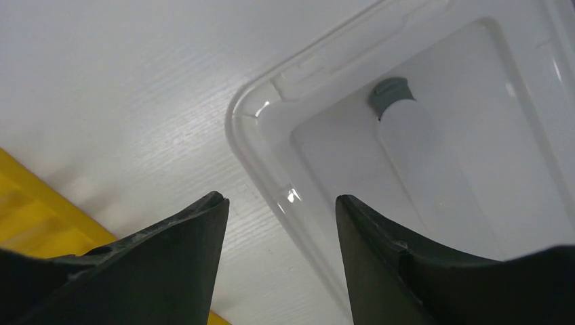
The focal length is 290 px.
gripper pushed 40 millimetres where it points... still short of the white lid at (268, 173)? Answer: yep
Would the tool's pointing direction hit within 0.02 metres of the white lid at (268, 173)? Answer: nope
